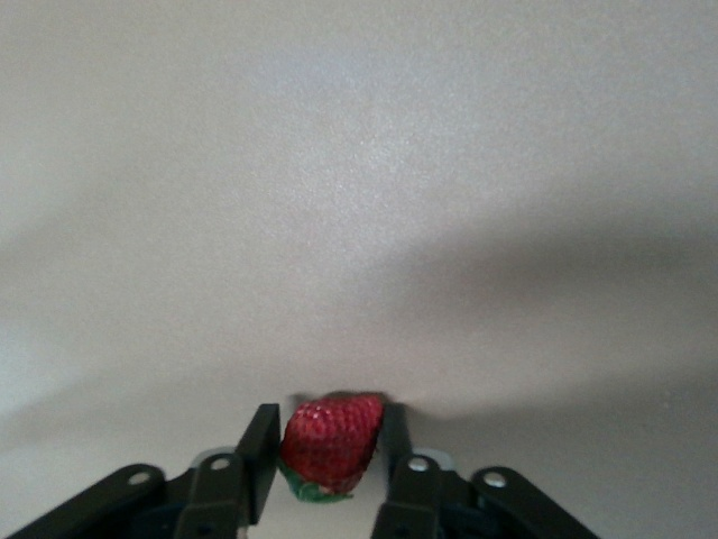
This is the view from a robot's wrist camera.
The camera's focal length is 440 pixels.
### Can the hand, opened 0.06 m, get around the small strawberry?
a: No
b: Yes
b

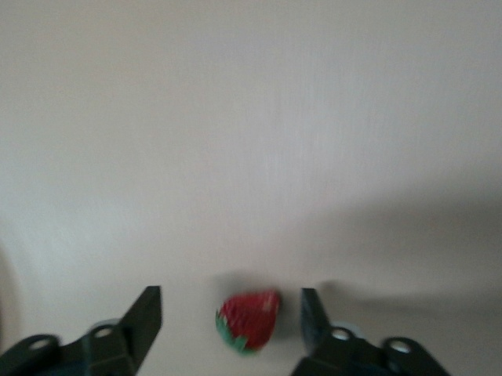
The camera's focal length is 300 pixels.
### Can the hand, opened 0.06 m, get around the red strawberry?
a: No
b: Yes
b

